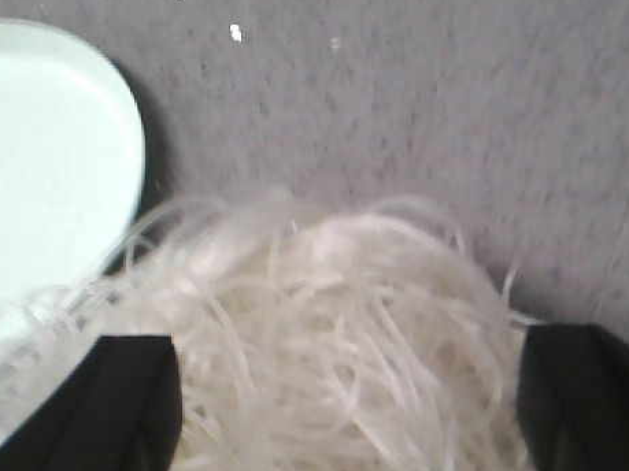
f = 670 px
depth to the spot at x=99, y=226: 30.2 cm
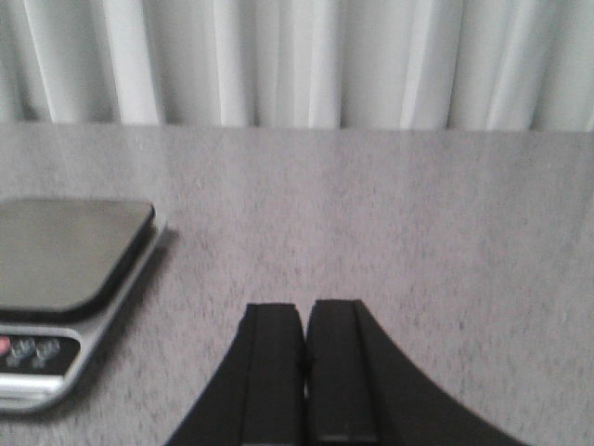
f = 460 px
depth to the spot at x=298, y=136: 64.7 cm
